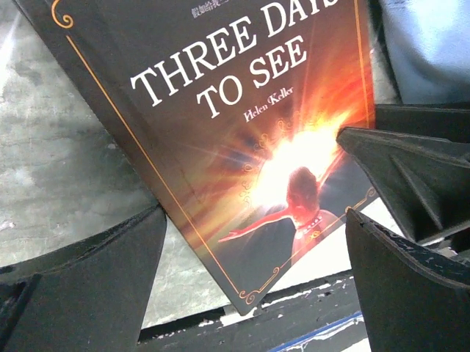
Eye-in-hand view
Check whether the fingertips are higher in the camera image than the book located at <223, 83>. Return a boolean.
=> False
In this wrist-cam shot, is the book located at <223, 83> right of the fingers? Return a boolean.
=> False
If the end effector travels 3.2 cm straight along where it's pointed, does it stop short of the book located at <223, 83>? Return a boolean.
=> True
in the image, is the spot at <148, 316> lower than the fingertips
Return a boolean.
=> True
